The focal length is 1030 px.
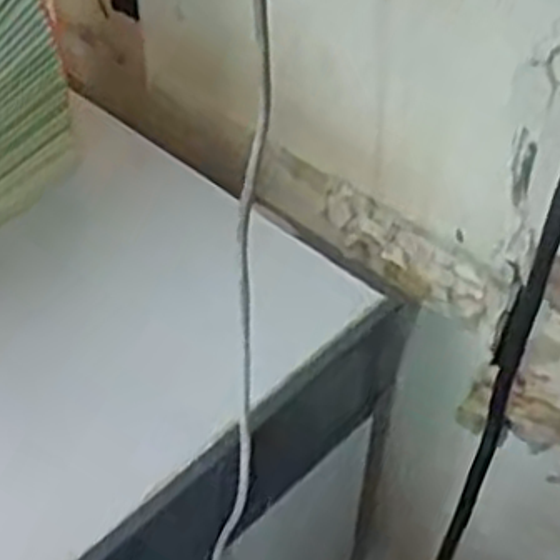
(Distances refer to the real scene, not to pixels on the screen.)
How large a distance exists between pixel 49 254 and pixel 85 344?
4.5 centimetres

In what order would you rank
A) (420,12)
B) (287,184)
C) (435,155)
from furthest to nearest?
(287,184) → (435,155) → (420,12)

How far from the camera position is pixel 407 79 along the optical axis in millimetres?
439

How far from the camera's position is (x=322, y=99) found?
481 mm

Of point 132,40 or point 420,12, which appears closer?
point 420,12

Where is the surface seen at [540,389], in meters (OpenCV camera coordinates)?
(0.121, 0.050, 0.495)

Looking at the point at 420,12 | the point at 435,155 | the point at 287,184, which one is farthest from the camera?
the point at 287,184

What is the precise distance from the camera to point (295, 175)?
0.541m

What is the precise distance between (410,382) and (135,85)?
23.9 cm

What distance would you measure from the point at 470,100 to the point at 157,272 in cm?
16.1

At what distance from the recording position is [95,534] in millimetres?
453

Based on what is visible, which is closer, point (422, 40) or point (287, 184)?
point (422, 40)

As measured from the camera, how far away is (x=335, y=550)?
53.3cm

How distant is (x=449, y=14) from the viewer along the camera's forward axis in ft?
1.325

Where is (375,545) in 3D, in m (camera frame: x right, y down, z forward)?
(0.050, 0.140, 0.558)

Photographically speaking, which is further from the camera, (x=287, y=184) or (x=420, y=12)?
(x=287, y=184)

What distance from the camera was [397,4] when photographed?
41.5 centimetres

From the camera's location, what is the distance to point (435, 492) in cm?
54.4

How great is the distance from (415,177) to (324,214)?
3.05 inches

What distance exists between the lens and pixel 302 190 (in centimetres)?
54.6

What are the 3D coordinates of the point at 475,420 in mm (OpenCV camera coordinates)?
(95, 68, 516)

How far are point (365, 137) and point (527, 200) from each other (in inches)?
3.53

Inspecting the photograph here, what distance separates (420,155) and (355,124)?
36 millimetres
